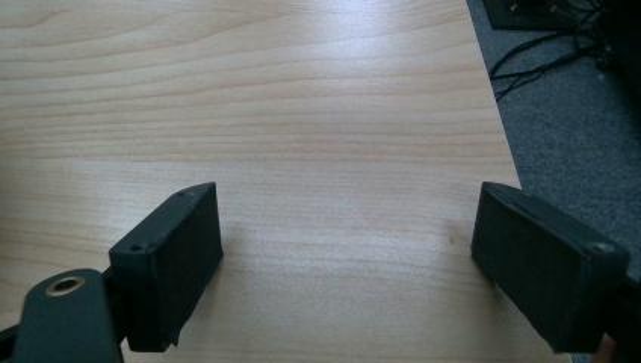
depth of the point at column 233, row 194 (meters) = 0.112
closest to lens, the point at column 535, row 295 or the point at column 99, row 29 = point at column 535, row 295
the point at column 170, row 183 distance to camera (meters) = 0.114
